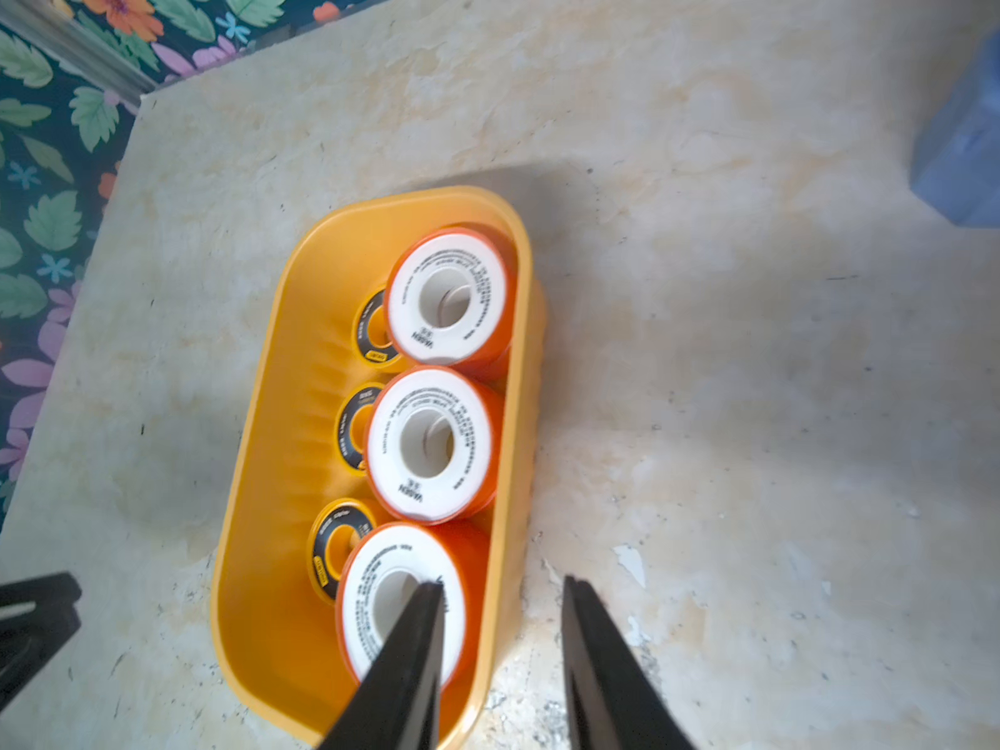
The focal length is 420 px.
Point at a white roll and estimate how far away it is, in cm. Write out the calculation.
Position in the image: (448, 287)
Edge pixels: (445, 364), (450, 231)
Span in the image = √((450 − 445)² + (364 − 231)²) = 133 px
Real span ≈ 6.8 cm
Depth = focal length × real span / span in the image = 420 × 6.8 / 133 = 21.5 cm
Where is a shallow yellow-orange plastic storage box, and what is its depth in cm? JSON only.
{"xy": [273, 620], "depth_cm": 22.9}
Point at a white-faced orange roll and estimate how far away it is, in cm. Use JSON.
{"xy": [431, 454], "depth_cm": 21.5}
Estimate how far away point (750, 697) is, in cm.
17.6
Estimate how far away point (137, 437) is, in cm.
39.2
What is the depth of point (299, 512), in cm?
26.0
